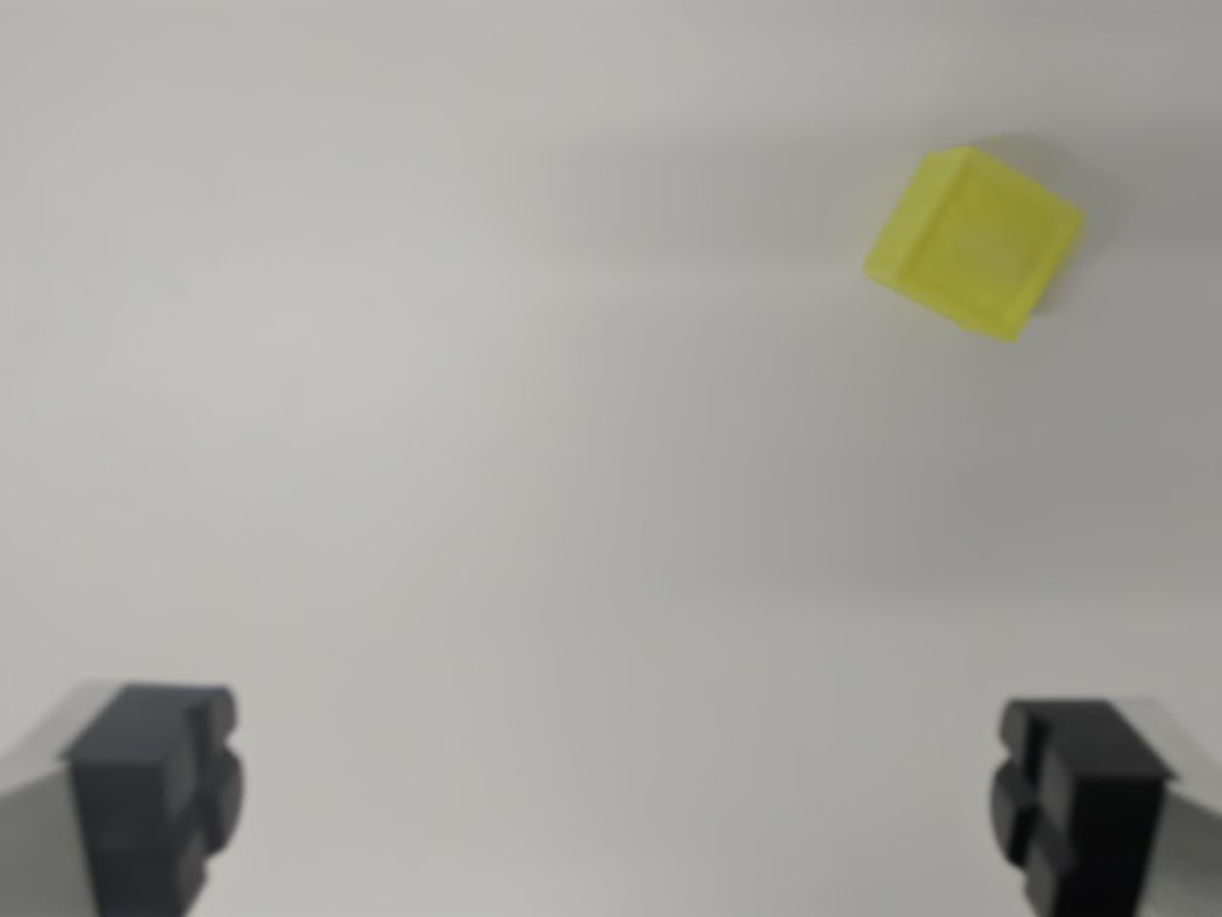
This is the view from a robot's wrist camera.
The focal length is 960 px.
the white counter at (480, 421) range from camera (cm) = 43.4
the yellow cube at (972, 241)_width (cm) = 6.4
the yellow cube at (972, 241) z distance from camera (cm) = 36.1
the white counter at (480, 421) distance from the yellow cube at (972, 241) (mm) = 217
